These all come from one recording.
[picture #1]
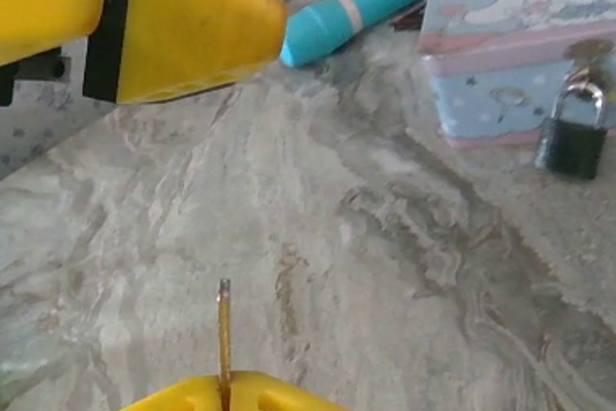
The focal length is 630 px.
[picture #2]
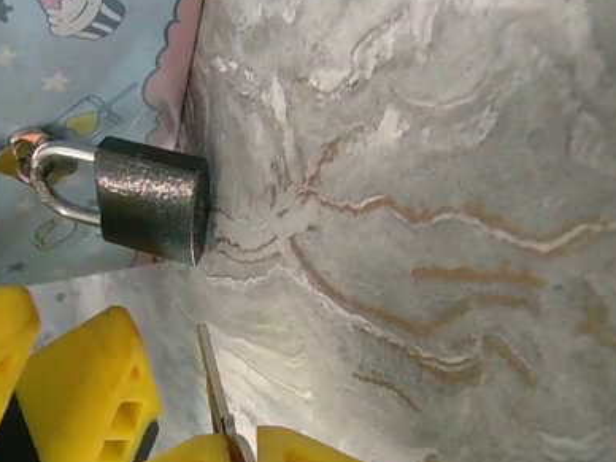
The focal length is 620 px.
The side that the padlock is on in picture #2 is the left.
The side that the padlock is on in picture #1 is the right.
